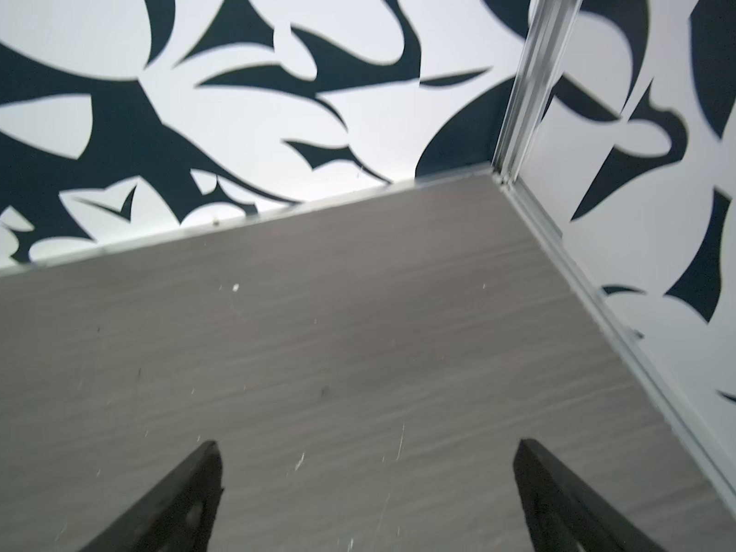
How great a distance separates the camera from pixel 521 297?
35.8 cm

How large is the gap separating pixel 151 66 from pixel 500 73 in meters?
0.43

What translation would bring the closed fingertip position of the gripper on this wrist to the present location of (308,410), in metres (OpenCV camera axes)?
(-0.058, 0.071, 0.208)

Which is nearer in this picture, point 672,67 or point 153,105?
point 672,67

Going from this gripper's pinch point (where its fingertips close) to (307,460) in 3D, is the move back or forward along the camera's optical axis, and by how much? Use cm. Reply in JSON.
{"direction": "forward", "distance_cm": 18.3}

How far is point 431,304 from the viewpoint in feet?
1.19

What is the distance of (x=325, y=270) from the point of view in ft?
1.31

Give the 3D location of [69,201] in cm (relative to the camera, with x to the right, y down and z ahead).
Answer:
(-40.8, -9.6, 42.9)

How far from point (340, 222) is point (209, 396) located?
25.8 centimetres

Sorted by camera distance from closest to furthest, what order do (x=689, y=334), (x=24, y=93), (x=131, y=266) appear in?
(x=689, y=334)
(x=24, y=93)
(x=131, y=266)

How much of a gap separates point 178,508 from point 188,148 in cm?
44.5

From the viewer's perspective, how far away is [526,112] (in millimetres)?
447

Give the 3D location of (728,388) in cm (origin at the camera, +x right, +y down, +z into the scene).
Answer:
(33.5, 9.8, 28.2)

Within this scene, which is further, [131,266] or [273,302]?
[131,266]

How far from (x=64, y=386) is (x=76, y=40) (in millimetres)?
334

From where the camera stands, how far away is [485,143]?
505mm

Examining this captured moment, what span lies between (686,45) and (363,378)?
403 millimetres

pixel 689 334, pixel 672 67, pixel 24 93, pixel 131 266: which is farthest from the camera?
pixel 131 266

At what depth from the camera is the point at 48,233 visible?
1.492 ft

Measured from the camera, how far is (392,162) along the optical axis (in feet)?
1.63

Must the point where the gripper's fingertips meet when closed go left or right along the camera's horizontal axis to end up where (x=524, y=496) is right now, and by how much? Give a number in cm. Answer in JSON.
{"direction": "right", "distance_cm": 4.5}

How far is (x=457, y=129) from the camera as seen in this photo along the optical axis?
1.567 ft

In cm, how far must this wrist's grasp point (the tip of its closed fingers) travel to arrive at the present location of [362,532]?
20.7

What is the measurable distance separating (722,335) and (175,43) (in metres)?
0.60

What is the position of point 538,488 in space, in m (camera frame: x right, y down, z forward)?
(0.045, 0.052, 0.080)

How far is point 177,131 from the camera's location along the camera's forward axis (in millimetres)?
397

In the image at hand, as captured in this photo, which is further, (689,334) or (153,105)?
(153,105)
